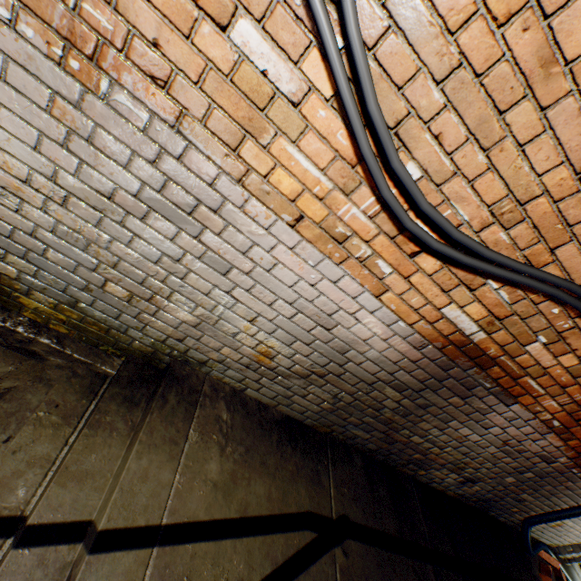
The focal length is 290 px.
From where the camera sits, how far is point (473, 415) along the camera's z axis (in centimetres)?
231

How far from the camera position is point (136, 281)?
5.31ft

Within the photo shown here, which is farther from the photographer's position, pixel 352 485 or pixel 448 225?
pixel 352 485

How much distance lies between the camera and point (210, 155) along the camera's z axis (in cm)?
119

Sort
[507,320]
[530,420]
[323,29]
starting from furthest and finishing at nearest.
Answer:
1. [530,420]
2. [507,320]
3. [323,29]

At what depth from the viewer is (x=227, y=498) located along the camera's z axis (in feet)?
5.59

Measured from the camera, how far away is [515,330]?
5.59 feet

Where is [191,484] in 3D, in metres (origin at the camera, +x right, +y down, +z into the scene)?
(-0.55, 1.08, 1.62)

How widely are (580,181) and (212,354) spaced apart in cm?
204

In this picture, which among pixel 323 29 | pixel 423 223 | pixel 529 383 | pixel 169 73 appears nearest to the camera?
pixel 323 29

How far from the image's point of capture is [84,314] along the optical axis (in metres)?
1.79

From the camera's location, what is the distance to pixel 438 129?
1062 millimetres

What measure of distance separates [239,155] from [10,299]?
1.67 metres

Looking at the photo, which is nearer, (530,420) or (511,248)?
(511,248)

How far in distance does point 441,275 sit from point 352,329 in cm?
58

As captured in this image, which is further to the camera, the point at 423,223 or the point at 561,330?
the point at 561,330

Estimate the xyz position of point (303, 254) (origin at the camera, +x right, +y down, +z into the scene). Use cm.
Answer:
(7, -18, 146)

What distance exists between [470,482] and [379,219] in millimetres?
3377

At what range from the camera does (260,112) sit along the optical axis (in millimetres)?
1079

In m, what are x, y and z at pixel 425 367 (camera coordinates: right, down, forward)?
(0.91, 0.52, 1.97)

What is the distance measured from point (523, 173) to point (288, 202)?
0.93 metres

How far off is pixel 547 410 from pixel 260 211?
262 centimetres

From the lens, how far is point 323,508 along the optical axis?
2111 mm
